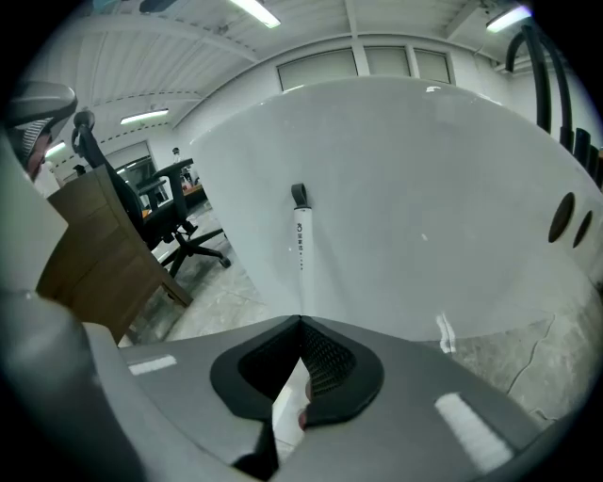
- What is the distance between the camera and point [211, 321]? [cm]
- 49.6 centimetres
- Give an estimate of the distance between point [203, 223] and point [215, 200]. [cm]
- 177.5 centimetres
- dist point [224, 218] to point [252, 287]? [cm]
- 46.7 centimetres
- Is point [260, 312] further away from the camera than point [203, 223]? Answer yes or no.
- no
